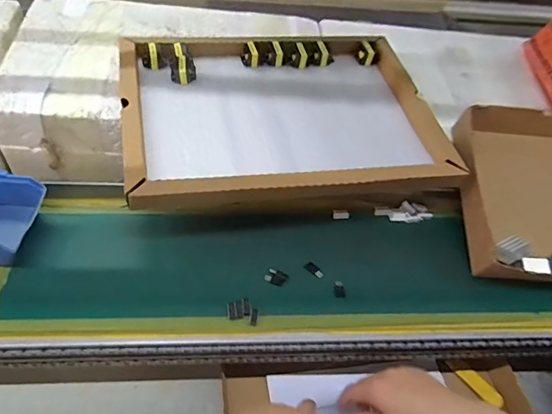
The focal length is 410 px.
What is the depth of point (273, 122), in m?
0.50
